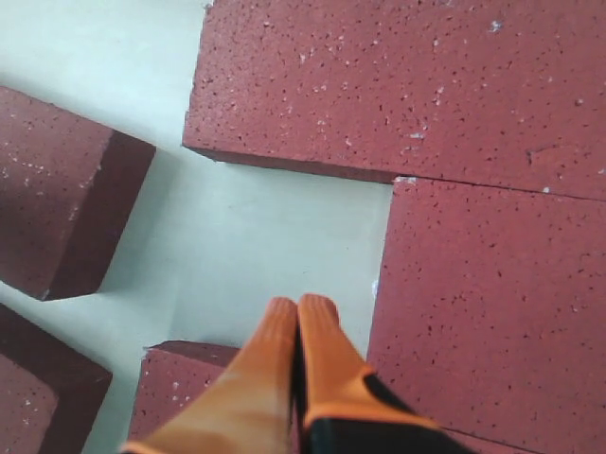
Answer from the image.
The remaining forward travel before the fingers are even with the brick near column 487, row 335 is 87 millimeters.
Relative to the jaws, the side-to-side position of the brick near column 487, row 335 is 90 millimeters right.
